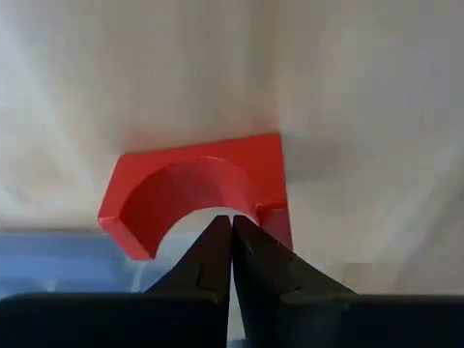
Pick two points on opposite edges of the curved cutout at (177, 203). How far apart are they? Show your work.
Physical size ≈ 4.4 cm
Endpoints: (124, 225), (245, 176)
Apparent size = √((245 − 124)² + (225 − 176)²) = 131 px
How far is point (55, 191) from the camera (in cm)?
14.3
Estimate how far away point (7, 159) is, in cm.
12.9
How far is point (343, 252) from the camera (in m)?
0.162
